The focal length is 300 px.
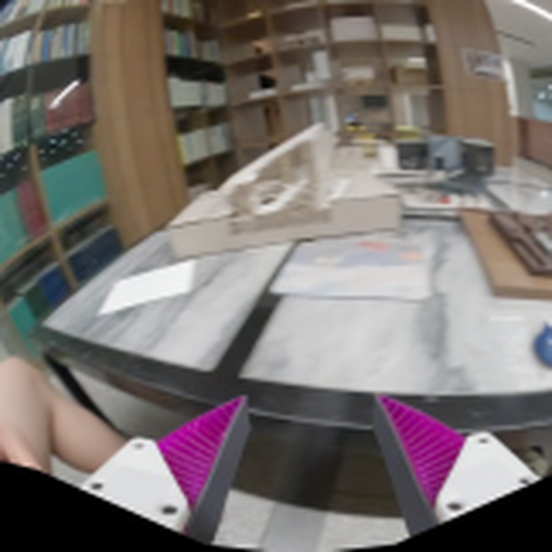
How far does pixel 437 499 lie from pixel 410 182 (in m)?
1.202

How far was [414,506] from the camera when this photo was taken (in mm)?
69

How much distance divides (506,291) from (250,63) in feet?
10.492

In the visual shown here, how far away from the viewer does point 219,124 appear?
8.784 ft

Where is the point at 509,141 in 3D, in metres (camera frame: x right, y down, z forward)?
(2.194, -1.336, 1.956)

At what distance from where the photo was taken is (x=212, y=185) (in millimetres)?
2674

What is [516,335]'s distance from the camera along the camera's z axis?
29.6 centimetres

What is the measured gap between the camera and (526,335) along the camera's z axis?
11.37 inches

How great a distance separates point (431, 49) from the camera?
82.80 inches

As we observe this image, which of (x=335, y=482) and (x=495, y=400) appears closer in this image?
(x=495, y=400)

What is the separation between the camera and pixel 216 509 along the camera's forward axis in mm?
82

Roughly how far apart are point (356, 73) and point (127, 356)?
3.010 m

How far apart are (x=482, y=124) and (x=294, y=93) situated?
1.841 m

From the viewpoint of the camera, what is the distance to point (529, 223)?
49.9cm

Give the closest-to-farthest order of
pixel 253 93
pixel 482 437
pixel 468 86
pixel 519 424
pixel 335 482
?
pixel 482 437, pixel 519 424, pixel 335 482, pixel 468 86, pixel 253 93

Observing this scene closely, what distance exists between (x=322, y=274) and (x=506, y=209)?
682 mm

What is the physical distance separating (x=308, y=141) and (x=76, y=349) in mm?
610

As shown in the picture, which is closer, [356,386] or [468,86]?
[356,386]

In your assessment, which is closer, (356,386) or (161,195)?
(356,386)

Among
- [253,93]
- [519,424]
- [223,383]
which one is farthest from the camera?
[253,93]

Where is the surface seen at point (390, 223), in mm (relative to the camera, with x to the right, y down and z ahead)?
(262, -124, 648)

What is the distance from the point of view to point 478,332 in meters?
0.323

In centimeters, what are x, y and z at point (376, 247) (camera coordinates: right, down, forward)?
(20.7, -6.1, 59.3)
